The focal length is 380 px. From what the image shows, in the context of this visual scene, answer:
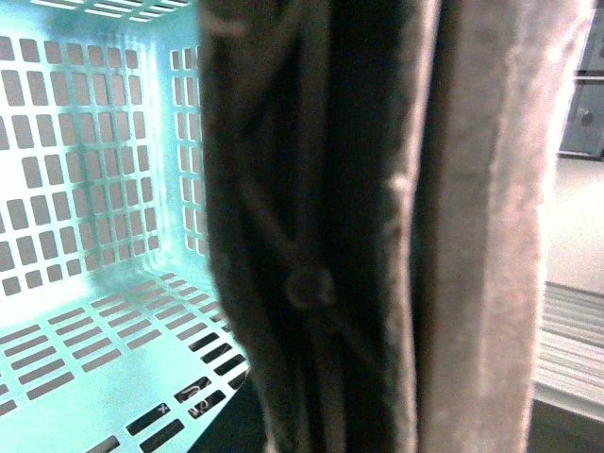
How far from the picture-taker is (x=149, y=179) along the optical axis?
316 mm

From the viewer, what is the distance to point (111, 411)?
0.701ft

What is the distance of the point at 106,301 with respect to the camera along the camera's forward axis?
0.299 m

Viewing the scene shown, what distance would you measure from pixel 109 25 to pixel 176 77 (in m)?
0.054

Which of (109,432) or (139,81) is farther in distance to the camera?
(139,81)

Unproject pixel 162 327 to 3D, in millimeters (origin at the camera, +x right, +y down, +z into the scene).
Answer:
(-101, 70, 274)

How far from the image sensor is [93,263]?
299 millimetres

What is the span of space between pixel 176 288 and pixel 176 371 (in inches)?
3.63

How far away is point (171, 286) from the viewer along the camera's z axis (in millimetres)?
321

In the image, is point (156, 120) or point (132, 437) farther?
point (156, 120)

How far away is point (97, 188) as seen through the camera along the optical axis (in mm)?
286

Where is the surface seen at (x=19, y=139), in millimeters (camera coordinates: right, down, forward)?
(-184, -60, 243)

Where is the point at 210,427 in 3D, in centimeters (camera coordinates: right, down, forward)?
(-1.9, 4.1, 7.8)

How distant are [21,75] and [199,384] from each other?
226mm

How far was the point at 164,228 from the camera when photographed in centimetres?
33.7

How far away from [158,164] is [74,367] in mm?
165

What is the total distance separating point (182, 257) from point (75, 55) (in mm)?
175

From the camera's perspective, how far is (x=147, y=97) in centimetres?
29.4

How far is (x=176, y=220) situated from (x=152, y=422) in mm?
173

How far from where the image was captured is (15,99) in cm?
23.7
